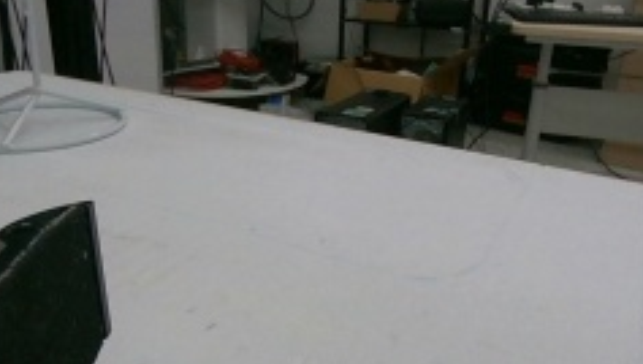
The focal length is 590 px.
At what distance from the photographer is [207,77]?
9.886 ft

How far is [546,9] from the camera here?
59.61 inches

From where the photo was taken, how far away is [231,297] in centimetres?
25.1

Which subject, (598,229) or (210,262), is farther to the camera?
(598,229)

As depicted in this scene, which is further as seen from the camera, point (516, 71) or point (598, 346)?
point (516, 71)

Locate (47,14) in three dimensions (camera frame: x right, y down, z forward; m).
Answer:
(-0.706, -0.429, 1.518)

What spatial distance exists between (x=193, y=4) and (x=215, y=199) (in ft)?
9.700

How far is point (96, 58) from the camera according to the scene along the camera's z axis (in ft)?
4.956

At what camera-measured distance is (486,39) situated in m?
2.750

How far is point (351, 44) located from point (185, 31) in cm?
93.4

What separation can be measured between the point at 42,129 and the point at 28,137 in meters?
0.023

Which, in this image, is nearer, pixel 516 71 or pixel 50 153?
pixel 50 153

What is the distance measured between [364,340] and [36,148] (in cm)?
30.7

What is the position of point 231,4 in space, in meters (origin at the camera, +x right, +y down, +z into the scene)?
(-0.475, -0.939, 3.146)

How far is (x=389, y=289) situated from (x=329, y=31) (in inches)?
132.36

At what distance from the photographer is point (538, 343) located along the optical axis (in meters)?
0.228

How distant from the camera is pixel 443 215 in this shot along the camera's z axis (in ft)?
1.112

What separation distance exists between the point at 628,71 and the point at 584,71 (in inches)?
8.65

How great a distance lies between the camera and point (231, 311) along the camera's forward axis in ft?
0.792

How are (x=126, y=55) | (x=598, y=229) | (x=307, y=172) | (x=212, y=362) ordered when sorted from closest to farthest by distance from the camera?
1. (x=212, y=362)
2. (x=598, y=229)
3. (x=307, y=172)
4. (x=126, y=55)

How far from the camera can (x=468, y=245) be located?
1.002 feet

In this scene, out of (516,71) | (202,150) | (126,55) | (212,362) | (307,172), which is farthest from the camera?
(516,71)

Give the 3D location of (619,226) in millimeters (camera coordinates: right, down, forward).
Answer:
(169, 26, 334)
